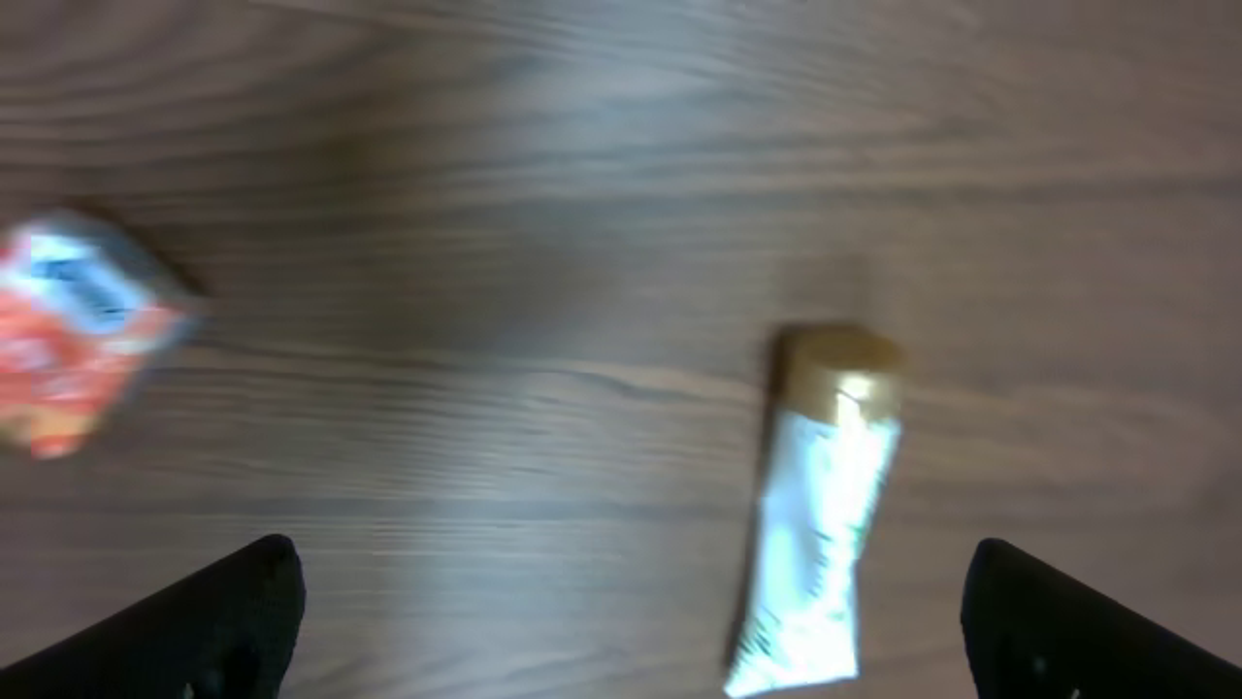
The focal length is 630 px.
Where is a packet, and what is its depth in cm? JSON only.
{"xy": [835, 428], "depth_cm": 26.0}
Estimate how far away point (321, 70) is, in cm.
22.2
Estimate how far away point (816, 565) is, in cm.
29.1
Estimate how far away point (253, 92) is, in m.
0.221
